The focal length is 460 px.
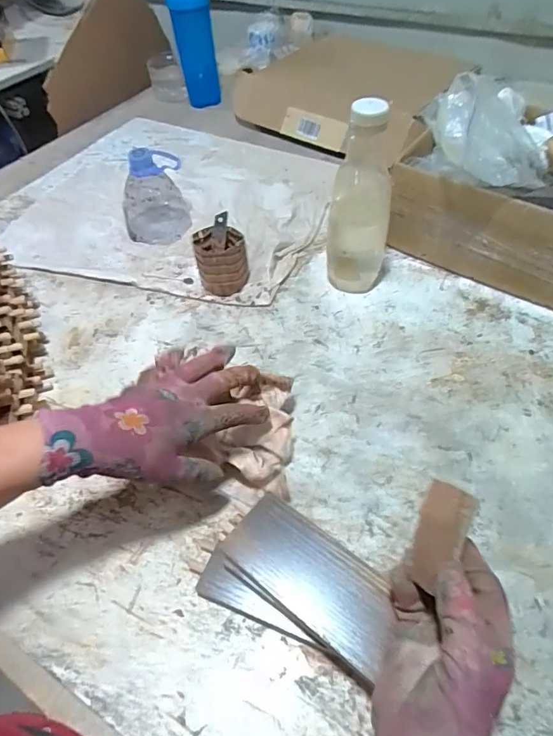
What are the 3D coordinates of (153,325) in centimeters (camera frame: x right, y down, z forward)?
(-16.5, -5.7, 62.4)

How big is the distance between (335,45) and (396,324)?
2.210 ft

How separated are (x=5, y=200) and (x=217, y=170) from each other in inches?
15.93

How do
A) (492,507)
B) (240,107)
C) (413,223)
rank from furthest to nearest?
(240,107) > (413,223) > (492,507)

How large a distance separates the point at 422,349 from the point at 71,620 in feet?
1.509

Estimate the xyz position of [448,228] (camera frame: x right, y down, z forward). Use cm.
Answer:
(22.5, -18.3, 60.8)

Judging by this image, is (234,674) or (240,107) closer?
(234,674)

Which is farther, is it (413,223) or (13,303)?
(413,223)

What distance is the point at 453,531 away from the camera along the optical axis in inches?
11.57

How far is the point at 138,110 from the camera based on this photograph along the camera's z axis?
114.7 centimetres

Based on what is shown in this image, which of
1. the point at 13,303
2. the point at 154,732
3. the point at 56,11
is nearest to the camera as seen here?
the point at 154,732

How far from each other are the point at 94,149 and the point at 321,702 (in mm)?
1035

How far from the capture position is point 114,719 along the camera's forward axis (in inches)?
13.52

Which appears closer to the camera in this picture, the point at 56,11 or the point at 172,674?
the point at 172,674

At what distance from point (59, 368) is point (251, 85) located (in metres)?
0.767

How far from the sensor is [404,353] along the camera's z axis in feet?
1.853

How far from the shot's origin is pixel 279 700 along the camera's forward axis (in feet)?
1.135

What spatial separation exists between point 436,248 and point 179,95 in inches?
30.91

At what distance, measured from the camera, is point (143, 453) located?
0.348 m

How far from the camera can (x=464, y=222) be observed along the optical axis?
1.926ft

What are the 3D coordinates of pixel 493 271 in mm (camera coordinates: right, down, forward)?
(287, -128, 612)

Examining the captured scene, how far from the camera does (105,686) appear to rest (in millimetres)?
356

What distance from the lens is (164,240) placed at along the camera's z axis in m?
0.748
